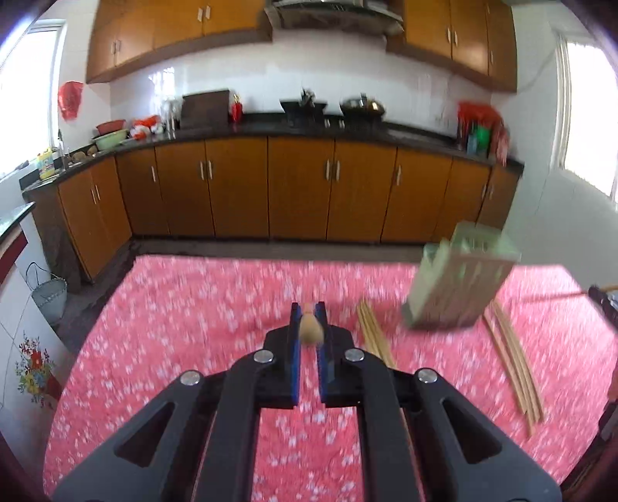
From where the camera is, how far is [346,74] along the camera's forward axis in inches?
54.86

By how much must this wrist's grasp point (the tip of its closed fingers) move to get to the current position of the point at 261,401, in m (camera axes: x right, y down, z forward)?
(-0.013, 0.009, -0.072)

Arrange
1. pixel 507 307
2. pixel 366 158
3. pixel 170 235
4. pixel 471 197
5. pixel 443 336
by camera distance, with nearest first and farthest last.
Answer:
pixel 443 336, pixel 507 307, pixel 366 158, pixel 471 197, pixel 170 235

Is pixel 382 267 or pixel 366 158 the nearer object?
pixel 382 267

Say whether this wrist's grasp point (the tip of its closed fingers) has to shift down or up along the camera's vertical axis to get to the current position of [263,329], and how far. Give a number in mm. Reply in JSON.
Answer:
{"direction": "down", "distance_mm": 64}

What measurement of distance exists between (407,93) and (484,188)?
943 mm

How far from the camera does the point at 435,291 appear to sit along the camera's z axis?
0.249m

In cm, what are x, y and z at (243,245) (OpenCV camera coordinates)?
(-42.6, -4.6, 154.7)

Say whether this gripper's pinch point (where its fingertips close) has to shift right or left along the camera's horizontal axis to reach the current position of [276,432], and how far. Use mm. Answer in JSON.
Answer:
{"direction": "left", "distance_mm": 30}

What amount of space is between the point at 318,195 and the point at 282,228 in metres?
0.318

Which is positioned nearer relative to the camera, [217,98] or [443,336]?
[443,336]

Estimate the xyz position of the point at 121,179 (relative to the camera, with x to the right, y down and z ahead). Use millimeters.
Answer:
(-1324, -518, 1244)

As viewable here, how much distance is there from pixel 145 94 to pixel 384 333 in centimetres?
238.4

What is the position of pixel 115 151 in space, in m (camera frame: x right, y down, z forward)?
(-1.336, -0.703, 1.131)

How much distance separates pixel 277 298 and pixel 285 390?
27.7cm

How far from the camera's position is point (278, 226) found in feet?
4.929

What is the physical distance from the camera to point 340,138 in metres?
1.192

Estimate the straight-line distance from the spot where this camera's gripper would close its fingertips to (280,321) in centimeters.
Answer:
18.0

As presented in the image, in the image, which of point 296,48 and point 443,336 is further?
point 296,48

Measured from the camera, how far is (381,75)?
4.536 ft

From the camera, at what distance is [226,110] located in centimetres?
148.0

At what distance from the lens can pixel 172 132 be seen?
136.8 centimetres

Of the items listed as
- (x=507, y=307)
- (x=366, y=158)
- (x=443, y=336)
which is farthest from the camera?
(x=366, y=158)

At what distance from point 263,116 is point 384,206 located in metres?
1.111

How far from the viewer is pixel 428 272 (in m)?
0.258

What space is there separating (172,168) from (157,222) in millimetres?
444

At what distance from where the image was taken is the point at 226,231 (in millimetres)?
1516
